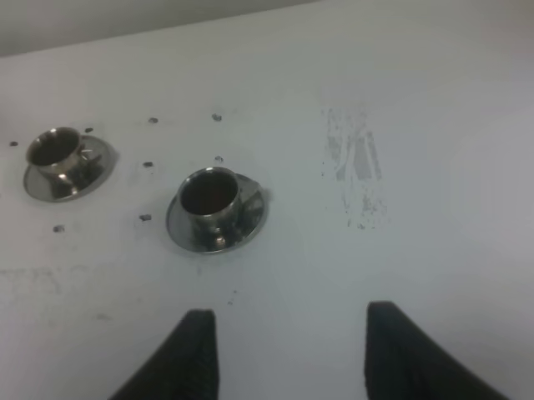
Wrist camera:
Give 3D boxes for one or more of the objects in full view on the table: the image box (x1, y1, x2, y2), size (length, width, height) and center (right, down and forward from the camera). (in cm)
- metal saucer: [166, 174, 267, 253]; [9.4, 6.7, 1.7]; [-4.5, 1.7, 46.1] cm

